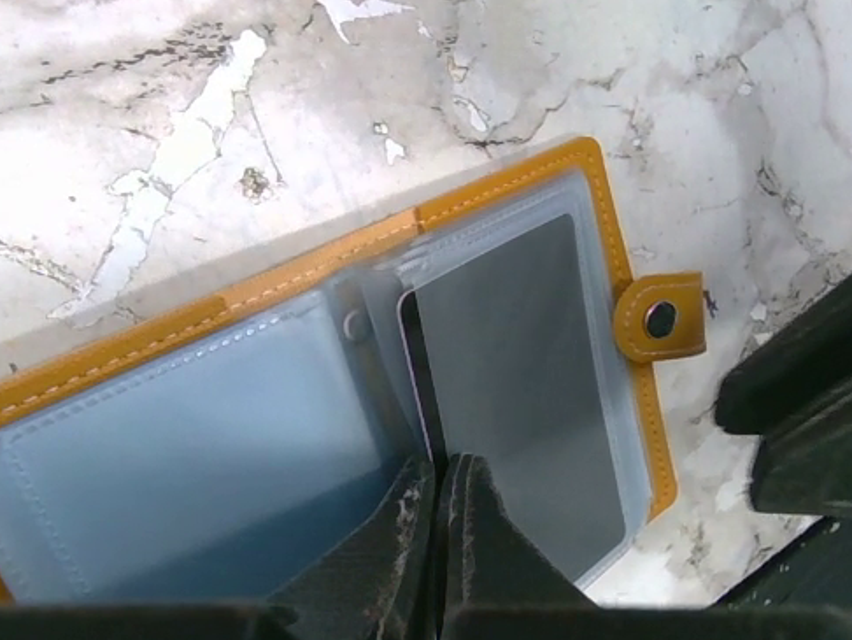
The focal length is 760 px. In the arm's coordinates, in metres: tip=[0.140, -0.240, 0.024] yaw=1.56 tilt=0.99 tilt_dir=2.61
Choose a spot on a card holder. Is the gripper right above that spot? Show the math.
Card holder: at (170, 463)
Where the gripper would land: (405, 462)
Gap right in the picture ≈ -0.050 m
Gap up in the picture ≈ 0.006 m
Picture right, in the arm's axes = (cos(yaw), sin(yaw)) = (cos(1.56), sin(1.56)) = (0.011, 1.000)
Picture up, in the arm's axes = (-sin(yaw), cos(yaw)) = (-1.000, 0.011)
Move = gap right * picture right + gap up * picture up = -0.050 * (0.011, 1.000) + 0.006 * (-1.000, 0.011) = (-0.007, -0.050) m
New position = tip + move = (0.140, -0.240) + (-0.007, -0.050) = (0.133, -0.290) m
Distance to move = sqrt((-0.007)^2 + (-0.050)^2) = 0.050 m
Lined up (within 0.02 m)? 0.050 >= 0.02, so no
